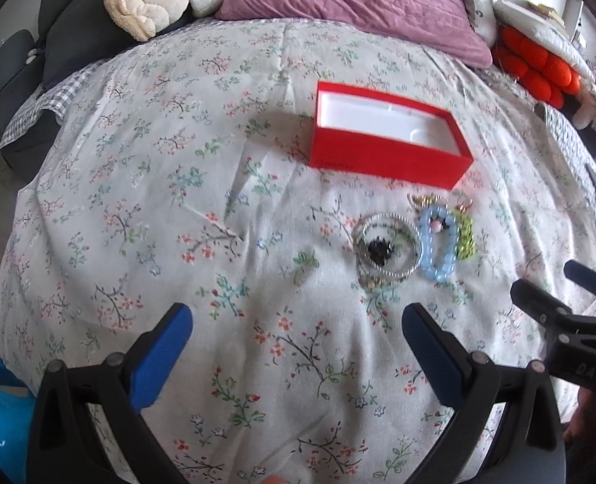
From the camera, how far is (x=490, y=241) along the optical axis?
0.223 meters

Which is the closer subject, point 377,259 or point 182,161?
point 377,259

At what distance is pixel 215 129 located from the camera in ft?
0.885

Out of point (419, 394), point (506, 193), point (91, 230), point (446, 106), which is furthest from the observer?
point (446, 106)

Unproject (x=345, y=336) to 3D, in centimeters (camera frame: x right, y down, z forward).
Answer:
(3.6, 7.2, 17.7)

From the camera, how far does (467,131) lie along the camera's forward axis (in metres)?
0.313

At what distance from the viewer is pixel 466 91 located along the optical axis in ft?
1.126

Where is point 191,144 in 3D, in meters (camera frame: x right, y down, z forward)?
(-0.126, -0.115, 0.257)

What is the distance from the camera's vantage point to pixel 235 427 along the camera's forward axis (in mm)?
138

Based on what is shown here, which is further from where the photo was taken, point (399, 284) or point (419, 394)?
point (399, 284)

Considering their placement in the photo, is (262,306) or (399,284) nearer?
(262,306)

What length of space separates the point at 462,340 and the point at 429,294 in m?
0.056

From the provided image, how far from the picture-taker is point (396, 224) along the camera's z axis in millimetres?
230

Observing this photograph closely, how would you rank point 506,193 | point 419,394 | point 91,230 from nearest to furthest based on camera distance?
point 419,394 < point 91,230 < point 506,193

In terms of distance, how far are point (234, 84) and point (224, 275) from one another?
0.290m

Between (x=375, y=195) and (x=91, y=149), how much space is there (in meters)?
0.422

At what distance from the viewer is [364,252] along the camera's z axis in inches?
8.48

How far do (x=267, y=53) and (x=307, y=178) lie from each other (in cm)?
27.3

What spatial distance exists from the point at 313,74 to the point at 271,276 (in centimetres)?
32.2

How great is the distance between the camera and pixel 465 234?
22.1 cm

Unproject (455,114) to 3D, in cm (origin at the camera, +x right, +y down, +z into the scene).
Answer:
(27.3, -21.7, 32.5)

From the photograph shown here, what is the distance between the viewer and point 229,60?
0.329 m

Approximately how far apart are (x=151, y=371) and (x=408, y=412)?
0.182 meters
